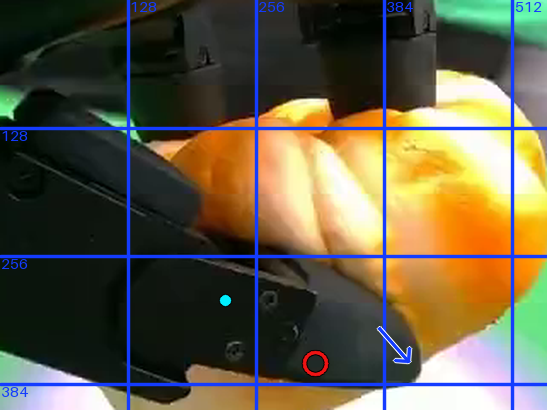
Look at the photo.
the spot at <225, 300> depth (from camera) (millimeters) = 95
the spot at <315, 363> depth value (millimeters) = 104
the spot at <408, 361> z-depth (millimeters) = 117
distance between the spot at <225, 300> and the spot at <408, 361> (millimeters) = 39
